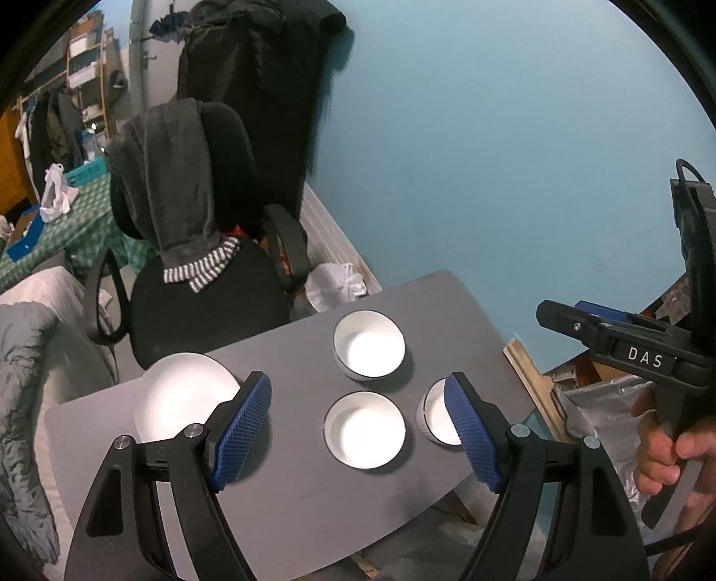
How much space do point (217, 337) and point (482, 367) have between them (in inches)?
23.57

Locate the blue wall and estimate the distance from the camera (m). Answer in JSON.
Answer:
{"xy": [492, 157], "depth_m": 0.400}

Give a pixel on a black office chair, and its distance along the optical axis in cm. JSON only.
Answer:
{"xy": [202, 304], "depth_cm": 63.6}

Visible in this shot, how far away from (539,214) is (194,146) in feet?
2.525

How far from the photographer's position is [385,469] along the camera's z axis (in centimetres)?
34.7

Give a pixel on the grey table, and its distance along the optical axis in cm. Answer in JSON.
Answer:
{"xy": [313, 492], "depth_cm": 30.8}

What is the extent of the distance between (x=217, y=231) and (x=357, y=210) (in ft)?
1.435

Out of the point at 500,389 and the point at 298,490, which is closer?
the point at 298,490

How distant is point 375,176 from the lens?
70.2cm

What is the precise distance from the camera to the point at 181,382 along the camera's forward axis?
0.321 metres

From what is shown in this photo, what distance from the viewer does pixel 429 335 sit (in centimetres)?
49.0

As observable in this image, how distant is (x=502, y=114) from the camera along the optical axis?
33.9 centimetres

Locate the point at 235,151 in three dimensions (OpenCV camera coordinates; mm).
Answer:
(-308, -381, 573)

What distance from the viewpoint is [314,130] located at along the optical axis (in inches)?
34.01

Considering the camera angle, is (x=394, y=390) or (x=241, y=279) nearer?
(x=394, y=390)

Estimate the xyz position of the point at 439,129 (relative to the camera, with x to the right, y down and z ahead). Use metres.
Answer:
(0.171, -0.356, 0.468)

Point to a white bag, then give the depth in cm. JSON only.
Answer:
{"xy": [334, 286], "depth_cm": 89.3}

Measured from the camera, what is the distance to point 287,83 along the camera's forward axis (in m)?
0.637

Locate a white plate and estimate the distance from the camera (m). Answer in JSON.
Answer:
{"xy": [184, 402], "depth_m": 0.314}

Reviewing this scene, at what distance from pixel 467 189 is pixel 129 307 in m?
0.884

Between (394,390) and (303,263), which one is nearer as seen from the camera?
(394,390)

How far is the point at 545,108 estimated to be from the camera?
10.59 inches
